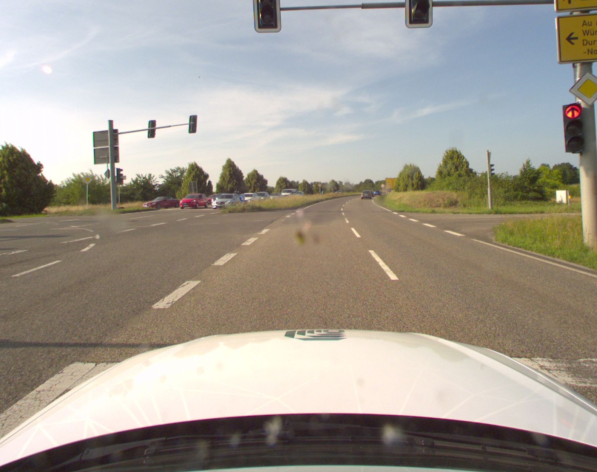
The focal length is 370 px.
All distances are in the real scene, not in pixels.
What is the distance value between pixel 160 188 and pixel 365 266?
258 ft

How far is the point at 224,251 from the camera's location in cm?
981

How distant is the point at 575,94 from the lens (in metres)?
7.89

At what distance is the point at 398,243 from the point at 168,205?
1373 inches

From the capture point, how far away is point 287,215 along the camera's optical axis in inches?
968

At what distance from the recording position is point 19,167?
38758 mm

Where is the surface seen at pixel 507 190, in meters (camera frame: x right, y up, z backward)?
(16.61, 3.58, -28.24)

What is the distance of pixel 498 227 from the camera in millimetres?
12844

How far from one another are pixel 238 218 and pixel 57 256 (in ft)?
42.0

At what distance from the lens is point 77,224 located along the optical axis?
19.6 meters

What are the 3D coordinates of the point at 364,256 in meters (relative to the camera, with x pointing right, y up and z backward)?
(1.57, -0.46, -8.68)

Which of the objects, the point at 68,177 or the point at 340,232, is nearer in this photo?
the point at 340,232

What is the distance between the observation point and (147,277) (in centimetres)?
693

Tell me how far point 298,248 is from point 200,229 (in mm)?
6923

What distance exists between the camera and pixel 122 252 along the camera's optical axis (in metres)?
9.91

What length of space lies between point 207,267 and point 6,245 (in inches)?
326

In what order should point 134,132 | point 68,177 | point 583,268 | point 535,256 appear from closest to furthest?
point 583,268
point 535,256
point 134,132
point 68,177

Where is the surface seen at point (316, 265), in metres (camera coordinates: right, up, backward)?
(0.40, -0.57, -7.73)

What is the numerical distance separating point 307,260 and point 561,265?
17.1 ft

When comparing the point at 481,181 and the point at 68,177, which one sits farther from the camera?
the point at 68,177

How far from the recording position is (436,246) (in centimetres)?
989

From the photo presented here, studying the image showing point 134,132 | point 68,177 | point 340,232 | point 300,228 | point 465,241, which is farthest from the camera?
point 68,177

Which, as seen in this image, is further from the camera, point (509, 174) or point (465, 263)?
point (509, 174)
